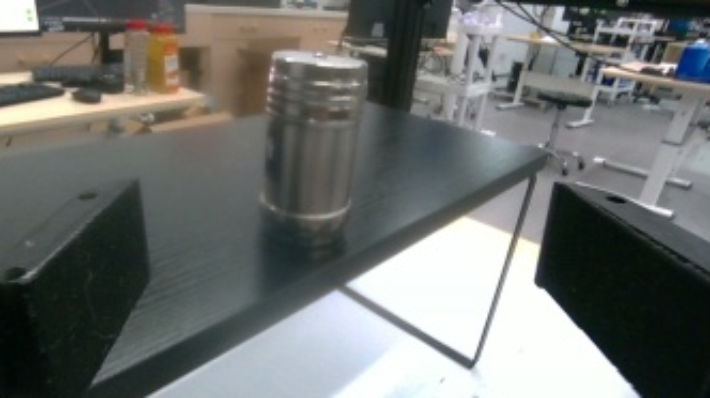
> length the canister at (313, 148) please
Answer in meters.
Roughly 0.078 meters at its longest.
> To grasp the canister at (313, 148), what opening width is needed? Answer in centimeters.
I'd say 3.8 centimeters.
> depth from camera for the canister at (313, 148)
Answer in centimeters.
Somewhere near 18.7 centimeters.
